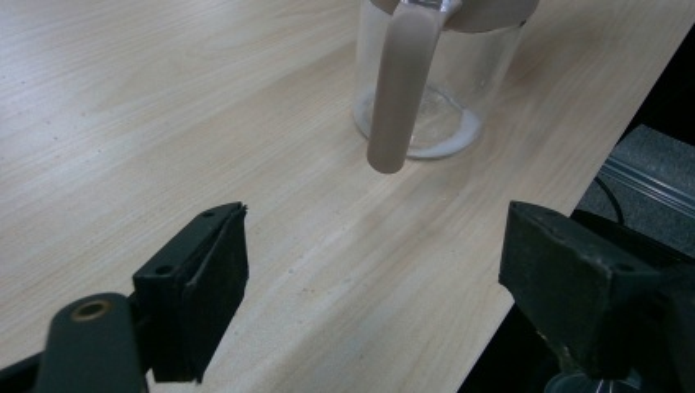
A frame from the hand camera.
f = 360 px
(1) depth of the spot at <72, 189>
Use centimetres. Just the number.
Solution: 17.9
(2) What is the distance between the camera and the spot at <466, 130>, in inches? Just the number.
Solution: 7.8
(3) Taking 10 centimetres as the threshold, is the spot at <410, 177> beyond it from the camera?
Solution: yes
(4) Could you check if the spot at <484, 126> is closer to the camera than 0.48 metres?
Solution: yes
